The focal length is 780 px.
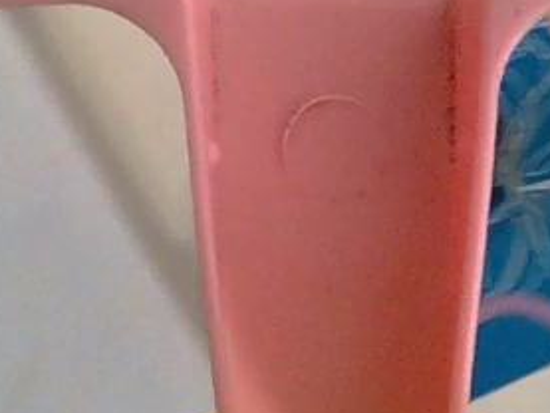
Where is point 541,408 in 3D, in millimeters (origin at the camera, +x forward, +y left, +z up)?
(738, -255, -193)

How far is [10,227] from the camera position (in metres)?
0.679

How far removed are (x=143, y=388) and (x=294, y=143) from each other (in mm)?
670

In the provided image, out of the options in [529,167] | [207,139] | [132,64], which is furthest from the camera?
[132,64]

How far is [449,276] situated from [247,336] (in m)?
0.019

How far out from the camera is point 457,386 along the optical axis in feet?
0.235

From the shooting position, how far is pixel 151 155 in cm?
84.8

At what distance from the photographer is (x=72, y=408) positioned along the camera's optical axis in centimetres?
63.8

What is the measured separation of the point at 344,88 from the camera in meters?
0.068

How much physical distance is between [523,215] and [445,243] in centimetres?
67.1

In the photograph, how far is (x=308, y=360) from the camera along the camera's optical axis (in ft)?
0.243

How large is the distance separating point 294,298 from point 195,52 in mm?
24

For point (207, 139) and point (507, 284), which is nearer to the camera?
point (207, 139)

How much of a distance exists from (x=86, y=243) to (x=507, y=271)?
0.394 meters

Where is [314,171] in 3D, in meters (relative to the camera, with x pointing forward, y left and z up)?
(0.070, -0.004, 0.003)

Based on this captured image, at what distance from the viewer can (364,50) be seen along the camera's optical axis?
0.067 meters

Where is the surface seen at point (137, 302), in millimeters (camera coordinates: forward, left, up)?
(758, 128, -91)

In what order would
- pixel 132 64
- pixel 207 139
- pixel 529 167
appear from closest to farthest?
pixel 207 139, pixel 529 167, pixel 132 64

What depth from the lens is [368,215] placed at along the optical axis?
0.071 metres

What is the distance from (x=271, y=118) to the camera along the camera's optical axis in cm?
6.8

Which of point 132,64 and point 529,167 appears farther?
point 132,64
